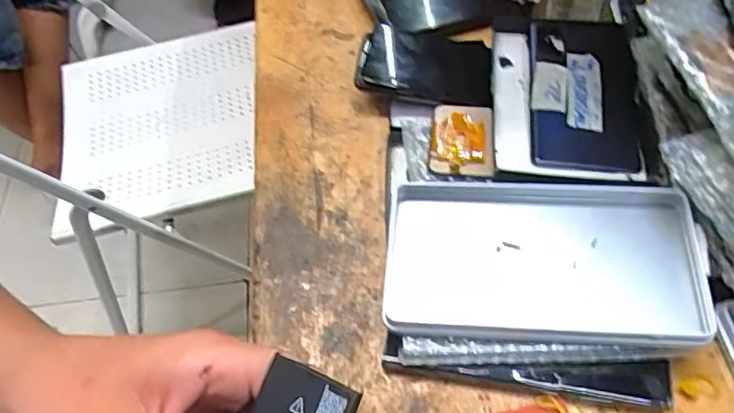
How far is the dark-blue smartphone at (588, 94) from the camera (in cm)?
41.9
